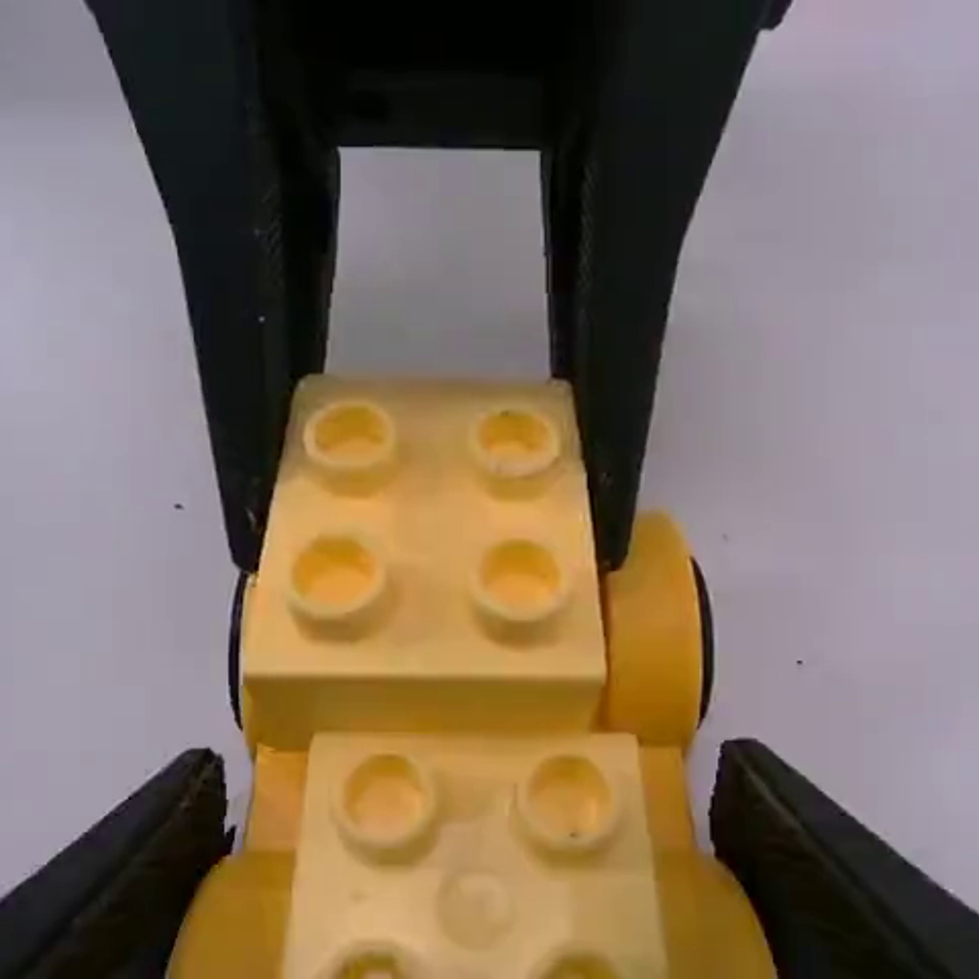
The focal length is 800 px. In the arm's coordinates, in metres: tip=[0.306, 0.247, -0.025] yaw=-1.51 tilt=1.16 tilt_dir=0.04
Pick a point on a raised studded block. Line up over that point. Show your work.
Raised studded block: pixel (419, 612)
Spot straight below the gripper: (479, 792)
Error right in the picture ≈ -0.007 m
Error up in the picture ≈ 0.005 m
Picture right, in the arm's axes = (cos(yaw), sin(yaw)) = (cos(-1.51), sin(-1.51)) = (0.061, -0.998)
Picture up, in the arm's axes = (-sin(yaw), cos(yaw)) = (0.998, 0.061)
Move = error right × picture right + error up × picture up = -0.007 × (0.061, -0.998) + 0.005 × (0.998, 0.061) = (0.005, 0.007) m
Target = tip + move = (0.306, 0.247) + (0.005, 0.007) = (0.311, 0.254) m
Length of the move = √(0.005² + 0.007²) = 0.009 m
Lined up before moving (within 0.02 m)? 0.009 < 0.02, so yes
